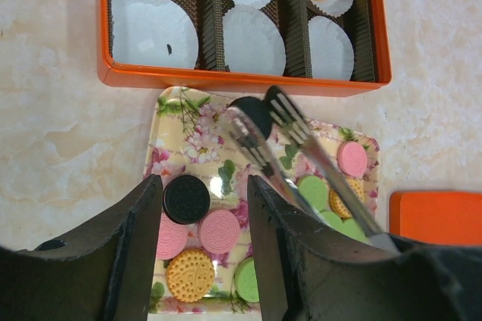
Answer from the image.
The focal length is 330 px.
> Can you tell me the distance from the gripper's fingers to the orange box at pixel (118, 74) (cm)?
16.4 centimeters
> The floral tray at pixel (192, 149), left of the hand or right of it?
left
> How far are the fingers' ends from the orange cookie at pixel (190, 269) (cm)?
19.5 centimeters
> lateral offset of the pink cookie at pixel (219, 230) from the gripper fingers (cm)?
1.5 centimeters right
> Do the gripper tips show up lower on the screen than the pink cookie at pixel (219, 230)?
no
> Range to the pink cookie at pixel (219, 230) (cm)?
33.0 centimeters
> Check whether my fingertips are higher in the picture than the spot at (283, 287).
yes
